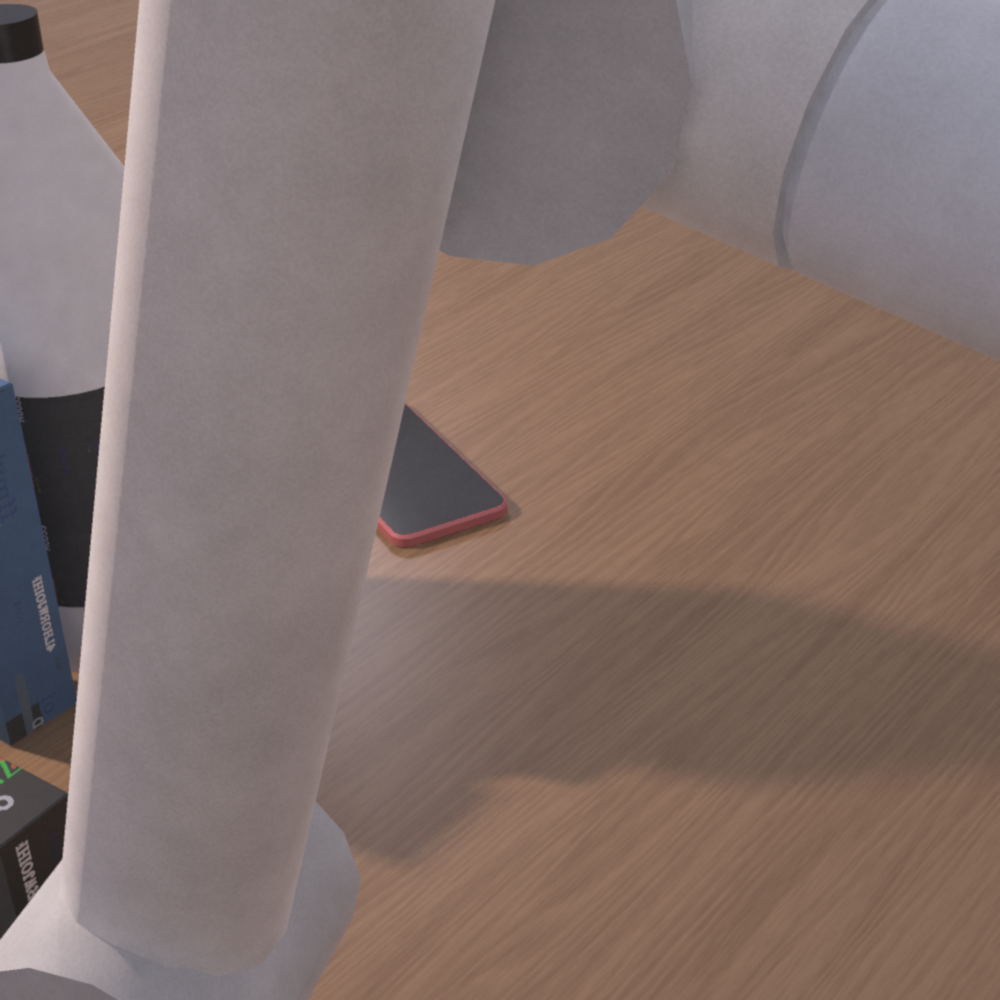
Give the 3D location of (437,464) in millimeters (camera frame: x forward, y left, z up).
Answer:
(951, 36, 21)

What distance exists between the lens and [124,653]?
0.355m

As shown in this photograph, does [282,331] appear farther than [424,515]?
No

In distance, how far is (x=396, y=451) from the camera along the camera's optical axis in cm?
96.4

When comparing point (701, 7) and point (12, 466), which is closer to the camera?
point (701, 7)

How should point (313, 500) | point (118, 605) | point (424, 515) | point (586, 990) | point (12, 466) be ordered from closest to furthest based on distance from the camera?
point (313, 500), point (118, 605), point (586, 990), point (12, 466), point (424, 515)

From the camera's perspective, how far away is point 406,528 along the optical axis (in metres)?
0.895

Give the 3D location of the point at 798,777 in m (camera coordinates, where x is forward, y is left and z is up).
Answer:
(0.736, -0.134, -0.124)

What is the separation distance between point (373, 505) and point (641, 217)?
0.956m

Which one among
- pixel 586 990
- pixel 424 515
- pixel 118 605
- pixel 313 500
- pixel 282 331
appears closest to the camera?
pixel 282 331

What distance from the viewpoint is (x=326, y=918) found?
0.460 meters

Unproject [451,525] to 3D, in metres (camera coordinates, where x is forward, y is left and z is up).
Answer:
(0.900, 0.027, -0.014)

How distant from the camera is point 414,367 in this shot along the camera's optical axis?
1.069 meters

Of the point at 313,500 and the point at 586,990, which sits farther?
the point at 586,990

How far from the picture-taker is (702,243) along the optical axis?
1225mm

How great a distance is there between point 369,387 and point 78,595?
50.2cm

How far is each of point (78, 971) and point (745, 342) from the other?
0.769 metres

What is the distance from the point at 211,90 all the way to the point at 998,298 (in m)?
0.139

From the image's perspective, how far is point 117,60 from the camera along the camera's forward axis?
1.617 metres

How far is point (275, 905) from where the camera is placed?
16.39 inches

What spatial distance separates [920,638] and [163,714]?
0.541 m

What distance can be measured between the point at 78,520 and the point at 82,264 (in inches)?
4.98

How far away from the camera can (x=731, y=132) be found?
0.983ft
